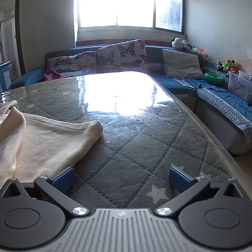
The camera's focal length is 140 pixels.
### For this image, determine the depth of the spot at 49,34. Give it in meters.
1.437 meters

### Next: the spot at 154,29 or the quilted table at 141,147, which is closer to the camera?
the quilted table at 141,147

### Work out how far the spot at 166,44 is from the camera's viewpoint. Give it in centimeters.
206.5 centimeters

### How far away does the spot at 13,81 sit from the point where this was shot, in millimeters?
2731 millimeters

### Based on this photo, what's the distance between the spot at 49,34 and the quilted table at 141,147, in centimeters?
205.1 centimeters

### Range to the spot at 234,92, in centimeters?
132.7 centimeters

